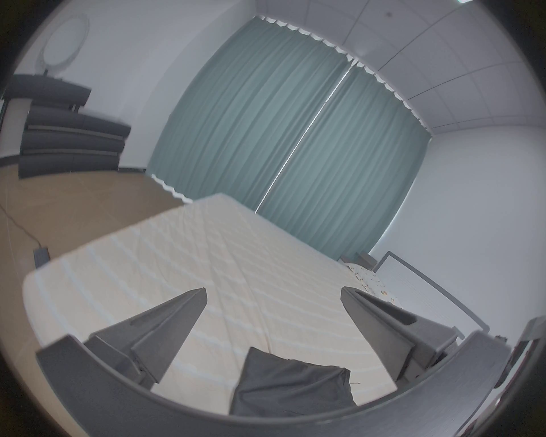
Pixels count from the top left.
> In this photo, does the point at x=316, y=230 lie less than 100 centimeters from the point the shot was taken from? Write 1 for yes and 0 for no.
0
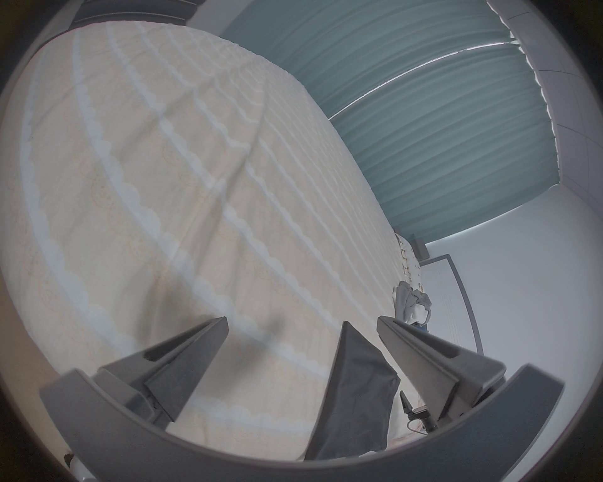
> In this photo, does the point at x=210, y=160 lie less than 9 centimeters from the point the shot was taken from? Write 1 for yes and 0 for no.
0
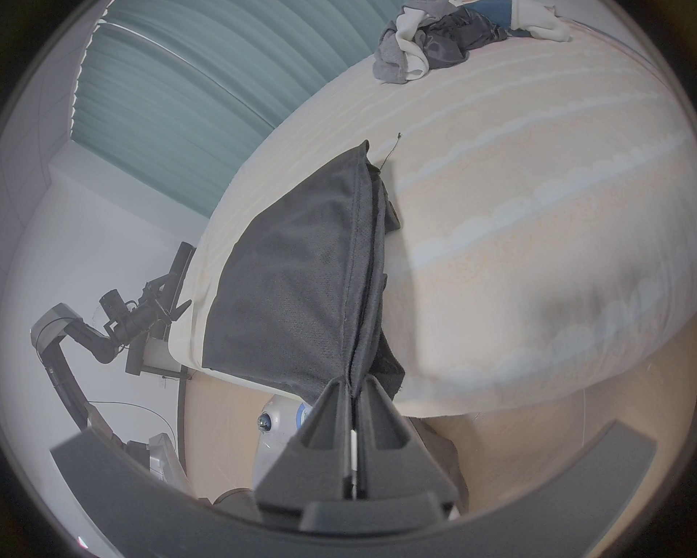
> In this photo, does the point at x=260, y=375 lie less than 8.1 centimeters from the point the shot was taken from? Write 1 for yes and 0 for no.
0
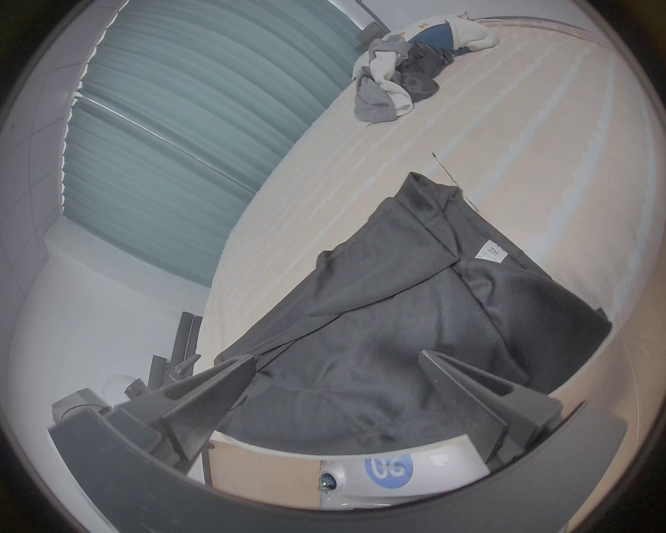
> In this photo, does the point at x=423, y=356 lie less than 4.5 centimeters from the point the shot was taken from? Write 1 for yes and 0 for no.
0
